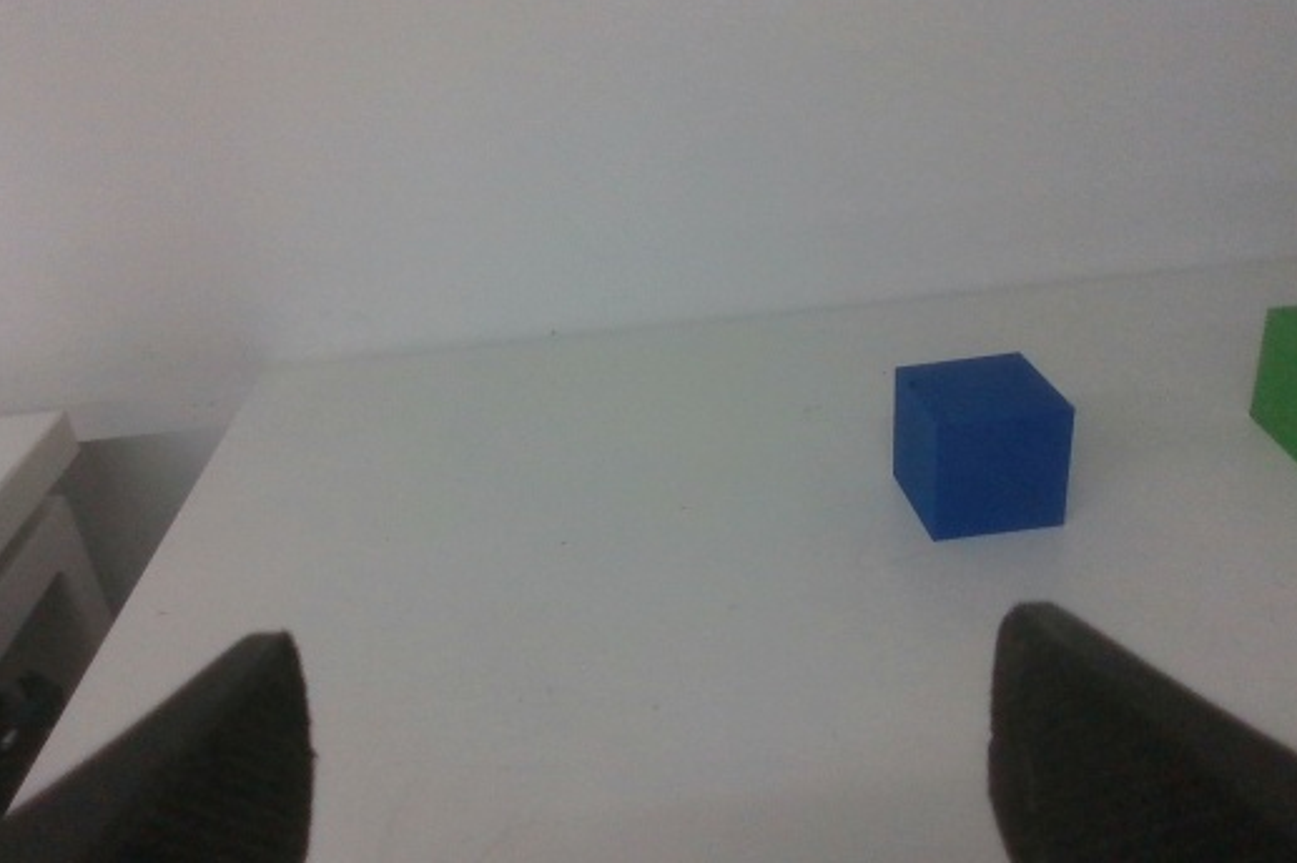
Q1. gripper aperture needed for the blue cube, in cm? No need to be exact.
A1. 7cm

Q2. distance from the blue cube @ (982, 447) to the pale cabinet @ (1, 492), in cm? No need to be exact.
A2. 46cm

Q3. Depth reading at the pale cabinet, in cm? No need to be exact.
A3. 56cm

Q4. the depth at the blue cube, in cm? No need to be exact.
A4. 42cm

